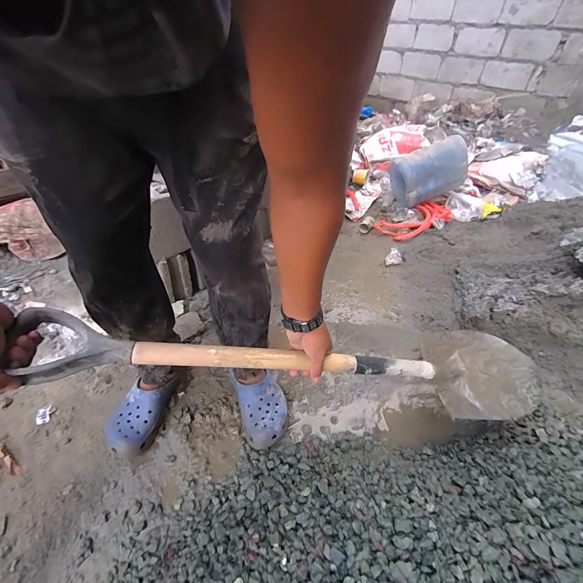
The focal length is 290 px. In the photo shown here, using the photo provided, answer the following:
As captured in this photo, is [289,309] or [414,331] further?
[414,331]

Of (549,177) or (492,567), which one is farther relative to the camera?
(549,177)

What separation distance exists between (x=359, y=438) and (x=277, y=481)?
0.234 m

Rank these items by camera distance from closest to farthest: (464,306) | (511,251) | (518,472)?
1. (518,472)
2. (464,306)
3. (511,251)

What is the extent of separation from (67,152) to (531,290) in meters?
1.124

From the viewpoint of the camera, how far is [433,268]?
1.152 m

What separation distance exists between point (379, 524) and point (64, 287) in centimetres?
124.1

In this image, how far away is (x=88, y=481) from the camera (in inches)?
25.95

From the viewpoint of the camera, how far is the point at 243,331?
67.7 cm

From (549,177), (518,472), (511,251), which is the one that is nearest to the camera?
(518,472)

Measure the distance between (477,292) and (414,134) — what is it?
1362 mm

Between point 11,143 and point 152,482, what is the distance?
2.260ft

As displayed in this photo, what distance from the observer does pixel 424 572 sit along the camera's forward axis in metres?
0.431

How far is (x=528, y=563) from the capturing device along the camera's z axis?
17.08 inches

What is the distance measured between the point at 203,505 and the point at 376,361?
0.484 meters

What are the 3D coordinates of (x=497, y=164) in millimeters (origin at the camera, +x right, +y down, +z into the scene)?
(1105, -679, 1518)

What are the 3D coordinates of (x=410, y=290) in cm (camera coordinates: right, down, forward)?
(47.4, -0.4, 114.1)

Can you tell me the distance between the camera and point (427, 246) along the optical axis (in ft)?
4.187

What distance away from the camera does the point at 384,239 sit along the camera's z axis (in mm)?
1388

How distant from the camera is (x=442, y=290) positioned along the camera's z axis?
1086mm

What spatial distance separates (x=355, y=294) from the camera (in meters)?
1.142

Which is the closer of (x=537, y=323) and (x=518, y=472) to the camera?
(x=518, y=472)

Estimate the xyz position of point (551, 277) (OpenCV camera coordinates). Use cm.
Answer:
(87.4, -4.6, 95.3)
